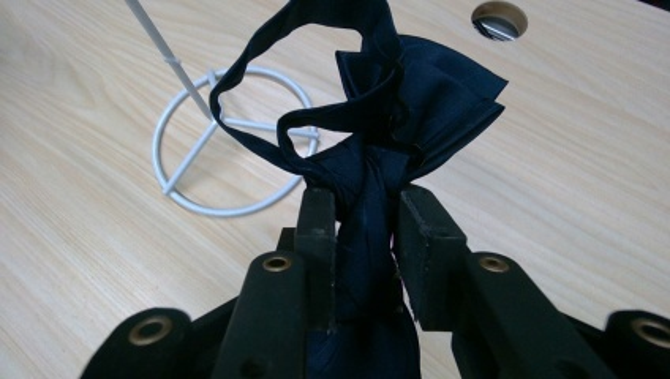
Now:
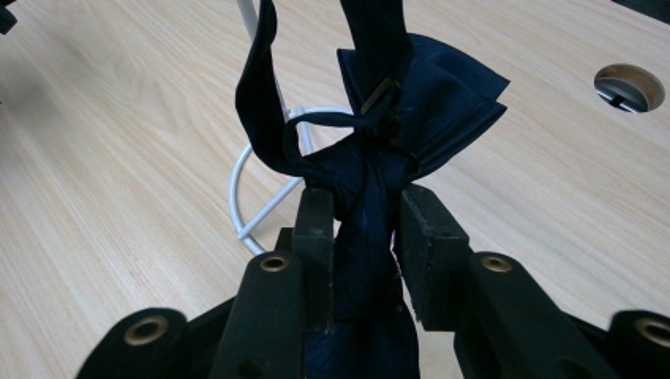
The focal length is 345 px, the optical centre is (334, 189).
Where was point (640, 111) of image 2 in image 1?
[510, 39]
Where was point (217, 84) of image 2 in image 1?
[130, 59]
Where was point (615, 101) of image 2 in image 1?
[490, 34]
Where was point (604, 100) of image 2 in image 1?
[480, 33]
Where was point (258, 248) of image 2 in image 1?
[185, 201]
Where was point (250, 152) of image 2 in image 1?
[168, 117]
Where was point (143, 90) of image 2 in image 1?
[56, 73]
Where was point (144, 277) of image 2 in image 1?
[79, 242]
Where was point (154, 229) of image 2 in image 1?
[83, 199]
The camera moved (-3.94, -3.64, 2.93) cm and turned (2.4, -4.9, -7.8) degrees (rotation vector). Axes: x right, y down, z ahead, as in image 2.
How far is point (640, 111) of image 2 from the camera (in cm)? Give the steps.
Match in image 1: (510, 39)
Lens distortion: small
With the camera's turn undone = (510, 39) rotated by (-2.4, 4.9, 7.8) degrees = (565, 77)
Shift in x = 565 - 640 = -75 px
Pixels from centre = 565 - 334 = 231 px
Depth = (focal length · move right - pixels from centre · move ahead) / shift = (345 · (-3.94) - 231 · 2.93) / (-75) = (-1359.3 - 676.83) / (-75) = -2036.13 / (-75) = 27.1 cm
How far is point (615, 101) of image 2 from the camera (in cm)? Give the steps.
Match in image 1: (490, 34)
Lens distortion: small
With the camera's turn undone = (490, 34) rotated by (-2.4, 4.9, 7.8) degrees = (544, 69)
Shift in x = 544 - 615 = -71 px
Pixels from centre = 544 - 334 = 210 px
Depth = (focal length · move right - pixels from centre · move ahead) / shift = (345 · (-3.94) - 210 · 2.93) / (-71) = (-1359.3 - 615.3) / (-71) = -1974.6 / (-71) = 27.8 cm
